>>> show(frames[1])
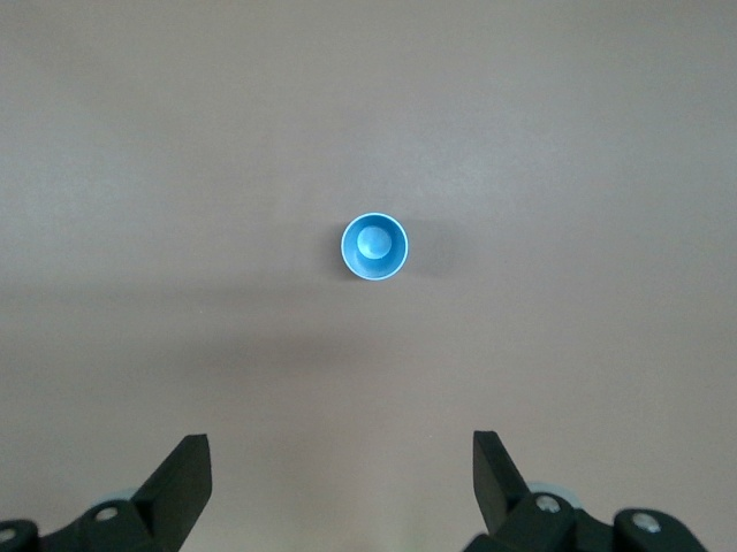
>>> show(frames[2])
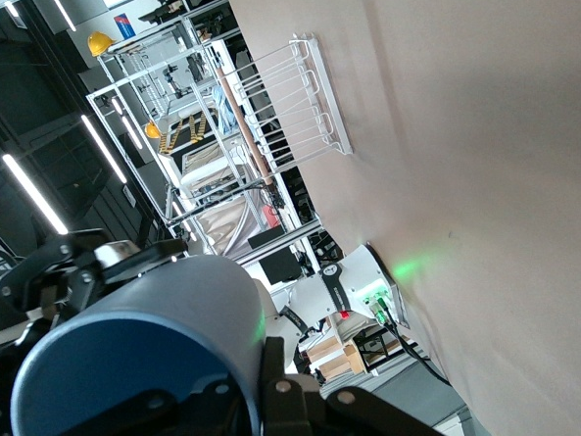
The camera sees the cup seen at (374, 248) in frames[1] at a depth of 618 millimeters.
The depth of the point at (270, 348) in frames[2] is 147 millimeters.
